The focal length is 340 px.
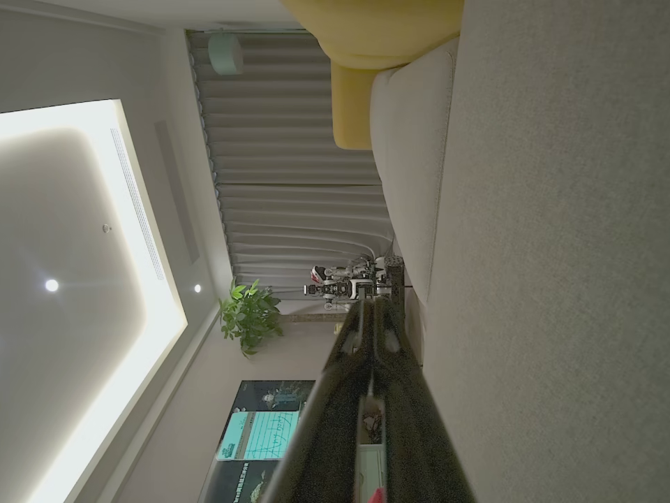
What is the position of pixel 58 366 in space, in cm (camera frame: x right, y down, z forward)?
(-196.7, 82.2, 252.9)

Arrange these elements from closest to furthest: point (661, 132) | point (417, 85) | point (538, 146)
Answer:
point (661, 132) → point (538, 146) → point (417, 85)

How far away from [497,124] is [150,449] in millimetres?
3552

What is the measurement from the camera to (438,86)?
2.084 feet

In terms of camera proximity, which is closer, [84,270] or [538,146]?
[538,146]

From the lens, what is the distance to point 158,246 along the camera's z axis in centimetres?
347.2

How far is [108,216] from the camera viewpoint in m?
3.07

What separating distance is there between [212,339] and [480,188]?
14.034 feet

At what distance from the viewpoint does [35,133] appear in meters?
2.40

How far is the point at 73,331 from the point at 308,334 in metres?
2.17

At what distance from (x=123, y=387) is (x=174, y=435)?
2.018ft

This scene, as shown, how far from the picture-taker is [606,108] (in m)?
0.15

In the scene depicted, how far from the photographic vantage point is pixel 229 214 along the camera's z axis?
4304 millimetres

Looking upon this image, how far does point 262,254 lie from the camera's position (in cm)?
450.9

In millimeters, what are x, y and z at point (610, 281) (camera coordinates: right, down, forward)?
(131, 14, 150)

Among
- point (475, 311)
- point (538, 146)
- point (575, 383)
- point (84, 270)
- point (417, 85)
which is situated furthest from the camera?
point (84, 270)

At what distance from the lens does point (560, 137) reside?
0.18 meters

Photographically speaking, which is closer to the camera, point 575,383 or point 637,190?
point 637,190

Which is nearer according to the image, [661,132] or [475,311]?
[661,132]

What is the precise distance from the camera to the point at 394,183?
1.02 meters

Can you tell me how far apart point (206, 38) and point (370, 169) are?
200.9cm

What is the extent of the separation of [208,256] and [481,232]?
14.881ft

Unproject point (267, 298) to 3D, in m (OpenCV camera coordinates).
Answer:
(-0.735, 0.525, 3.849)
